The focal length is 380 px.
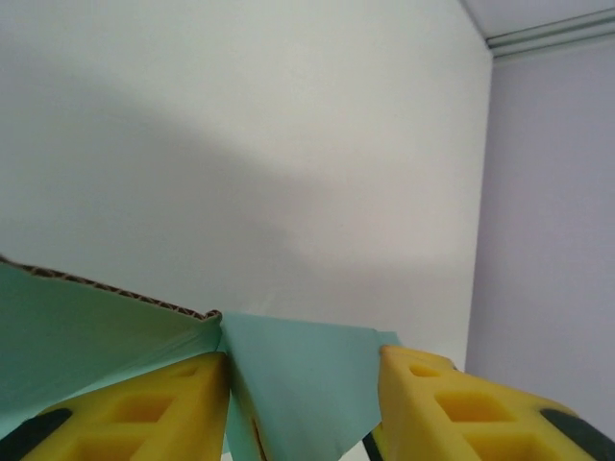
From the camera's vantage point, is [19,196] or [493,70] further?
[493,70]

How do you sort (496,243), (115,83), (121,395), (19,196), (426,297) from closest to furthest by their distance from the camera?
(121,395) → (19,196) → (115,83) → (426,297) → (496,243)

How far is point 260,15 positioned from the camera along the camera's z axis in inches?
10.12

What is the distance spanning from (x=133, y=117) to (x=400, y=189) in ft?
1.077

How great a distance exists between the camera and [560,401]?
59.9 cm

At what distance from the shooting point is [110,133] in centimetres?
18.5

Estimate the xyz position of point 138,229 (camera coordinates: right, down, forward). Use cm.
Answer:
(-8.8, -0.1, 19.9)

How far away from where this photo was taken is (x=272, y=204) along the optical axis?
0.917 feet

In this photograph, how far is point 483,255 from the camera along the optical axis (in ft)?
2.253

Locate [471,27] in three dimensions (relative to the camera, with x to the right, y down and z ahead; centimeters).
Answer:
(28.3, -34.5, 63.3)

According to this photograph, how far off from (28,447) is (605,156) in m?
0.755

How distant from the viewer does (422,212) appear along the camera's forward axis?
0.510 metres

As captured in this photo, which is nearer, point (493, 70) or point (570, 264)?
point (570, 264)

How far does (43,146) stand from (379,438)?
204 mm

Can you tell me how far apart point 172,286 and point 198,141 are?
0.285 feet

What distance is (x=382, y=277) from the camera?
43.0cm

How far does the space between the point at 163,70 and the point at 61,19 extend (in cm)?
5.0

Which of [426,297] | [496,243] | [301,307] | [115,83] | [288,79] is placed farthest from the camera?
[496,243]

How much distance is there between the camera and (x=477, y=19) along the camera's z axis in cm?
63.5

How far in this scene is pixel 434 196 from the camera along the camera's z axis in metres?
0.542

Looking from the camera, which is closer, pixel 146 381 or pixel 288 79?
pixel 146 381

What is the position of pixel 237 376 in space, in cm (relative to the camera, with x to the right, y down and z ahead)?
(-1.4, 3.1, 8.1)

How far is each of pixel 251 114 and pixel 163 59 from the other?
6.8 cm
